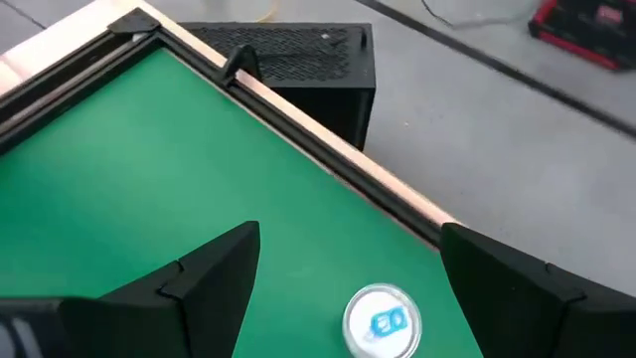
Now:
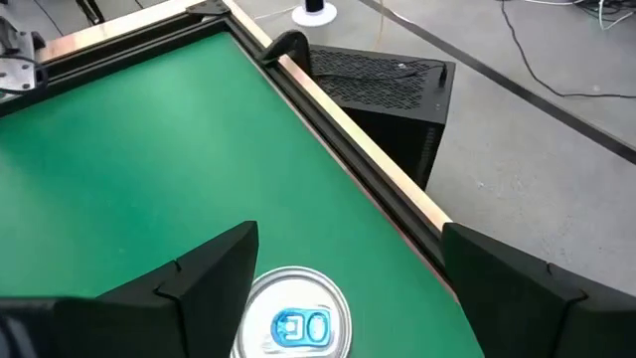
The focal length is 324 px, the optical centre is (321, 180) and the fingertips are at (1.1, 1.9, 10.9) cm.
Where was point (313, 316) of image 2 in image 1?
[392, 313]
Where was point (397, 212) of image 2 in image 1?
[383, 201]
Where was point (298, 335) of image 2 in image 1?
[388, 328]
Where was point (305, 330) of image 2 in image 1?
[391, 324]
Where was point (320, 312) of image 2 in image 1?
[396, 310]
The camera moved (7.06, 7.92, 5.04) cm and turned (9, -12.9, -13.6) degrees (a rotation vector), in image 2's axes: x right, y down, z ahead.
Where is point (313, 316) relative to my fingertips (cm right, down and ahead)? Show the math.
Same point in image 1: (392, 313)
Lens distortion: small
Corrected for the turn = (392, 313) rotated by (-9, 12.9, 13.6) degrees = (437, 415)
Parallax in x = 437 - 313 = 124 px
Pixels from centre = 437 - 321 = 116 px
Depth = (focal length * move right - pixels from centre * move ahead) / parallax = (324 * 7.06 - 116 * 5.04) / 124 = (2287.44 - 584.64) / 124 = 1702.8 / 124 = 13.7 cm
Right of the camera = (x - centre x) * depth / focal length = (313 - 321) * 13.7 / 324 = -0.3 cm
Down from the camera = (y - centre y) * depth / focal length = (316 - 180) * 13.7 / 324 = 5.8 cm
Offset = (right, down, depth) - fingertips = (-0.3, 5.8, 13.7) - (1.1, 1.9, 10.9) = (-1.4, 3.9, 2.8) cm
If I closed now, would that point be between the fingertips? no
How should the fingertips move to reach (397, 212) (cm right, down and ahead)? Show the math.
Same point in image 1: (383, 201)
Lens distortion: small
Corrected for the turn = (383, 201) rotated by (-9, 12.9, 13.6) degrees = (452, 281)
Parallax in y = 281 - 212 = 69 px
Pixels from centre = 281 - 180 = 101 px
Depth = (focal length * move down - pixels from centre * move ahead) / parallax = (324 * 7.92 - 101 * 5.04) / 69 = (2566.08 - 509.04) / 69 = 2057.04 / 69 = 29.8 cm
Right of the camera = (x - centre x) * depth / focal length = (397 - 321) * 29.8 / 324 = 7.0 cm
Down from the camera = (y - centre y) * depth / focal length = (212 - 180) * 29.8 / 324 = 2.9 cm
Offset = (right, down, depth) - fingertips = (7.0, 2.9, 29.8) - (1.1, 1.9, 10.9) = (5.9, 1.0, 18.9) cm
If I closed now, would that point be between the fingertips? no
